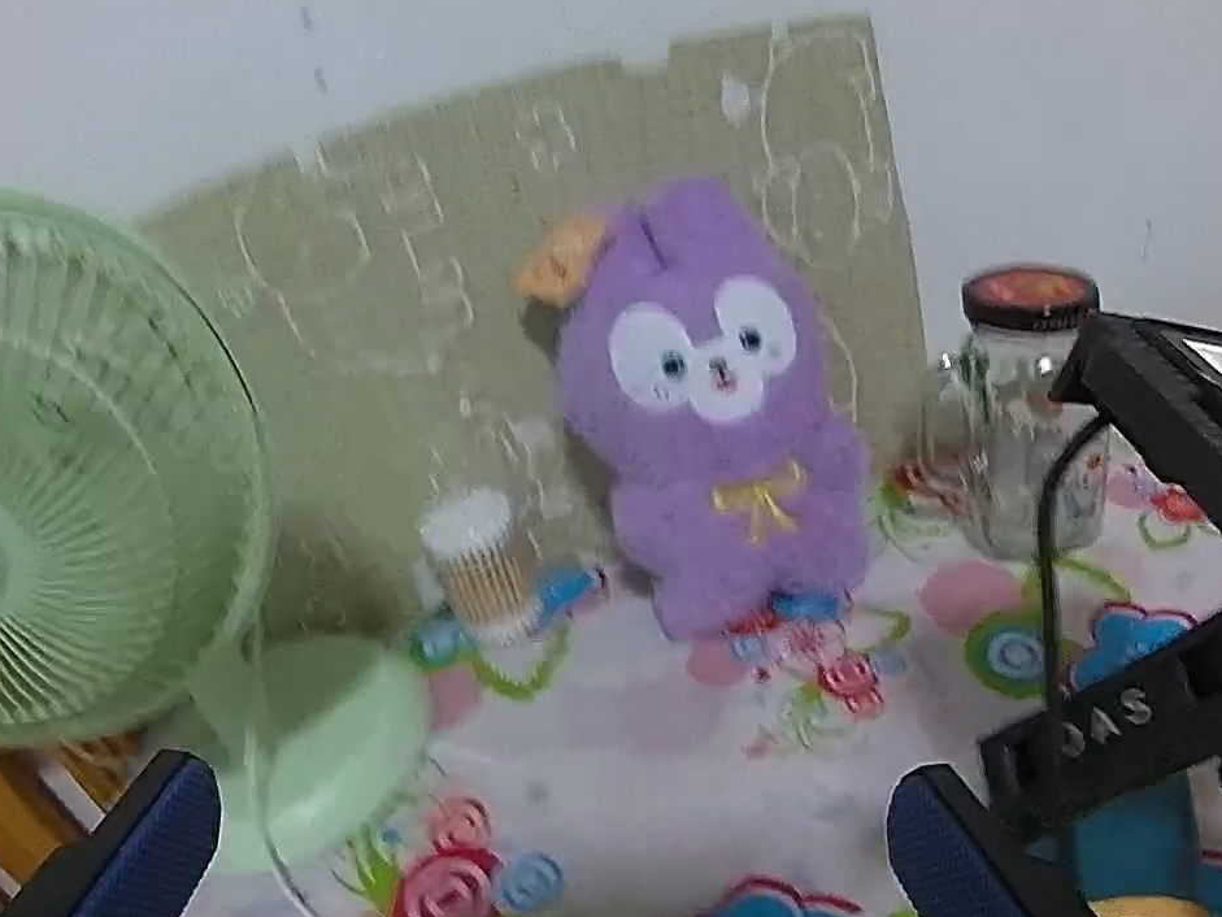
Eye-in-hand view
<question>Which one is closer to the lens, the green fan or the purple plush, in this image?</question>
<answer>The green fan</answer>
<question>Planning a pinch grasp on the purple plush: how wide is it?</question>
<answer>12.5 centimeters</answer>
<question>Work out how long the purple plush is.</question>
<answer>21.3 centimeters</answer>
